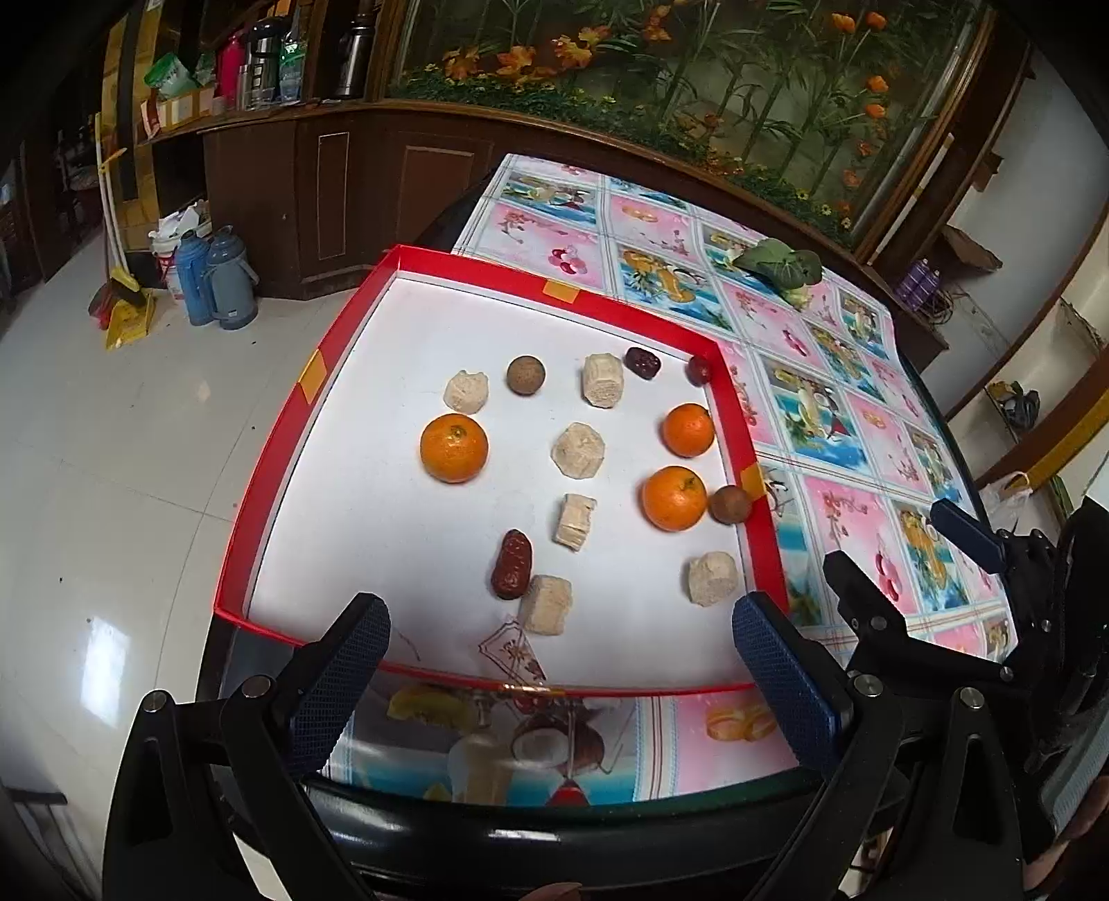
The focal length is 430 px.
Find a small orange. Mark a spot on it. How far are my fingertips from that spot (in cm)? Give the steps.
Where the fingertips would meet: pixel (558, 580), depth ≈ 13.1 cm
Small orange: pixel (452, 442), depth ≈ 19.0 cm
Ahead = object depth - fingertip depth = 19.0 - 13.1 = 5.9 cm
Right of the fingertips ≈ -4.8 cm
Down from the fingertips ≈ -4.7 cm
Distance = √(ahead² + right² + down²) = √(5.9² + (-4.8)² + (-4.7)²) = 8.9 cm
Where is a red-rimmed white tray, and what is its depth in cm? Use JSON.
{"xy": [340, 514], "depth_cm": 18.1}
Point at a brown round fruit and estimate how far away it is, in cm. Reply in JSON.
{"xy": [729, 504], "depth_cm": 24.1}
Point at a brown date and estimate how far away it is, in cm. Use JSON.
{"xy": [510, 580], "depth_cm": 18.0}
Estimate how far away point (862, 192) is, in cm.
108.5
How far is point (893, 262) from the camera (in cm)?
128.4
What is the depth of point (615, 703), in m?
0.175
